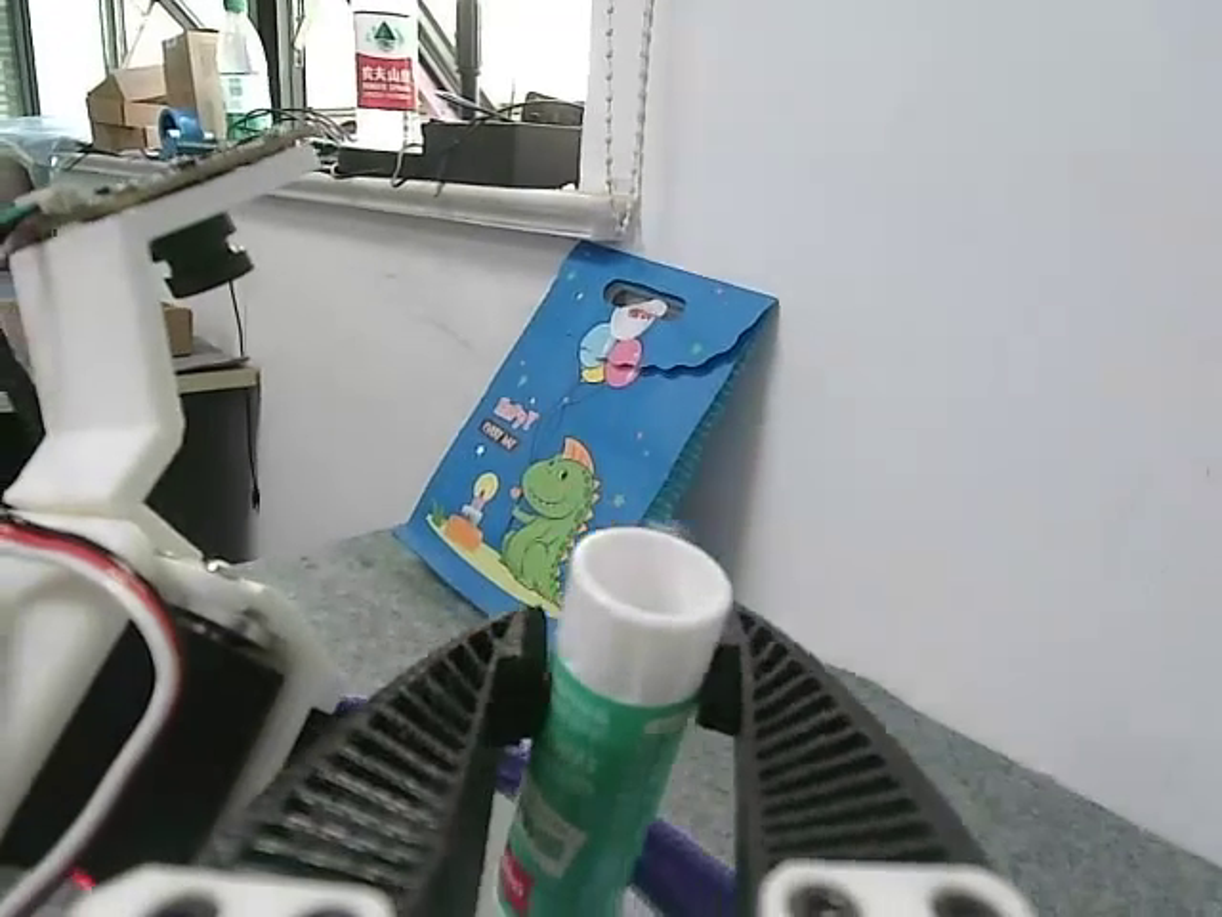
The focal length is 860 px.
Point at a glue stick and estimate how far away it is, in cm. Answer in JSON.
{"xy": [615, 734], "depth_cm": 11.0}
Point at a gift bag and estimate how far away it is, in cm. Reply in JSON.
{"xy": [594, 447], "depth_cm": 55.6}
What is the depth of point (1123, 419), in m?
0.405
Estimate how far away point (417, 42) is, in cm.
88.8
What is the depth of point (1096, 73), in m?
0.390
